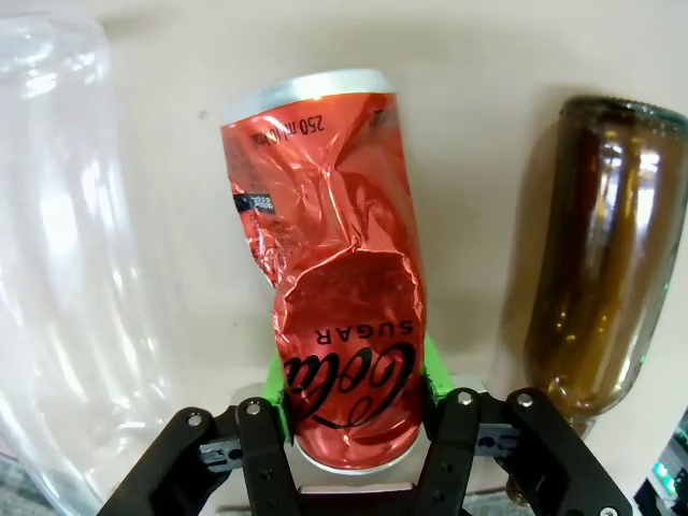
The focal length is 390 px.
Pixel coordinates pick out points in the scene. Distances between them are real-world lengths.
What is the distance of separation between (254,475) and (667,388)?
0.26m

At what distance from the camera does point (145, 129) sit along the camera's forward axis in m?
0.13

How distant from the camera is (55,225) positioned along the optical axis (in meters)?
0.14

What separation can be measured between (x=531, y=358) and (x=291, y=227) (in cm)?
11.0

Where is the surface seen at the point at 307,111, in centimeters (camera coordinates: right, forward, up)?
(-0.8, 8.9, 3.7)

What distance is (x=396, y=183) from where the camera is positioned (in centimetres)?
10.1

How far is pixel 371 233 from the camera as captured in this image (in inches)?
3.83

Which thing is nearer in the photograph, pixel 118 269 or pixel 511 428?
pixel 511 428

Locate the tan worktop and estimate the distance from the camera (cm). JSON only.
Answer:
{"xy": [473, 65], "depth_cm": 12.1}

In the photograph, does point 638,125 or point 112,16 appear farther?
point 112,16

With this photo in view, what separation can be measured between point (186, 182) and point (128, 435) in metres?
0.15

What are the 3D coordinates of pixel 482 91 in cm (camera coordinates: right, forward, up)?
(5.0, 12.5, 6.2)

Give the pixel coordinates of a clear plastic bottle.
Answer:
(65, 270)

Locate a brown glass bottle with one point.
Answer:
[602, 270]

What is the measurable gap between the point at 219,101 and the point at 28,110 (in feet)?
0.31

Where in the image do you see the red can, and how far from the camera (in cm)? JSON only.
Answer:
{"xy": [334, 270], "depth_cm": 9.9}

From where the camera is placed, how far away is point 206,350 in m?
0.16

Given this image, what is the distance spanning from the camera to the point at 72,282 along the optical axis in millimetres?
150

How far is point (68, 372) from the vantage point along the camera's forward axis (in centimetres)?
17.0

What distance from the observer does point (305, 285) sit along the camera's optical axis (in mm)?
100

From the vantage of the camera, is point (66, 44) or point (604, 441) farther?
point (604, 441)
